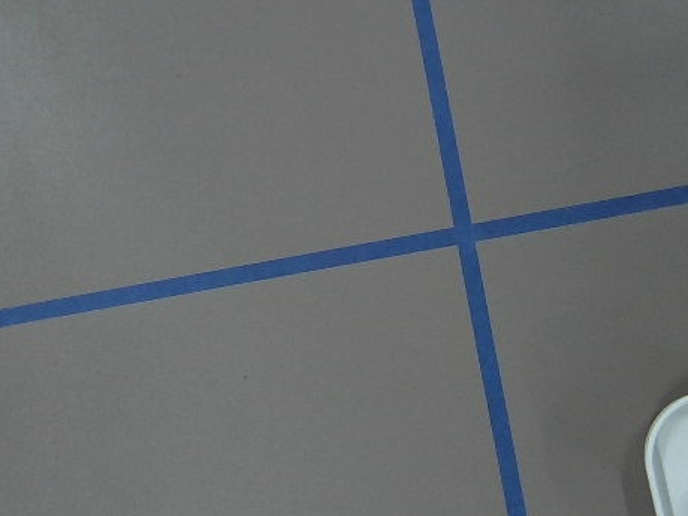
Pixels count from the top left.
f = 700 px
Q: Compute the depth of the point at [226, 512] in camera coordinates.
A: Looks like 38.5 cm.
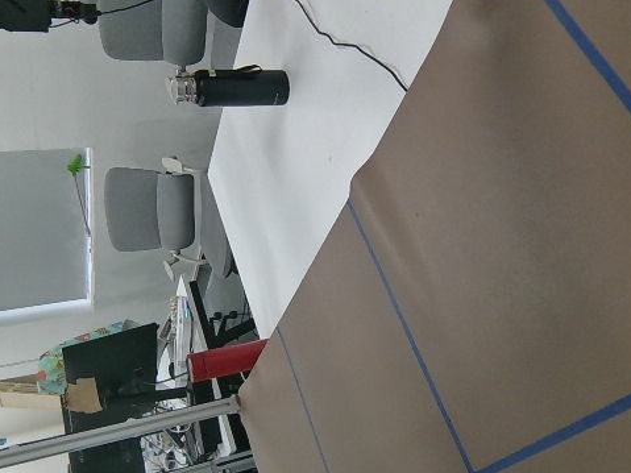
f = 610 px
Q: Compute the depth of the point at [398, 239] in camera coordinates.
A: Looks like 76.2 cm.
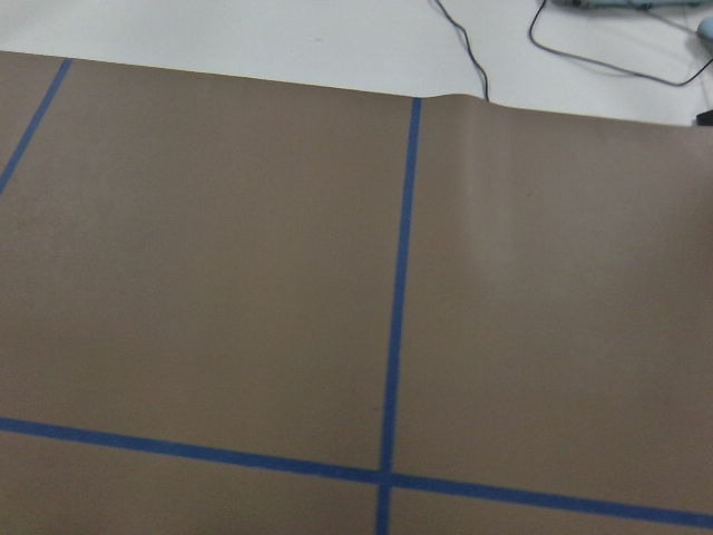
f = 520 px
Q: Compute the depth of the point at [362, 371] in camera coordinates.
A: Looks like 43.1 cm.
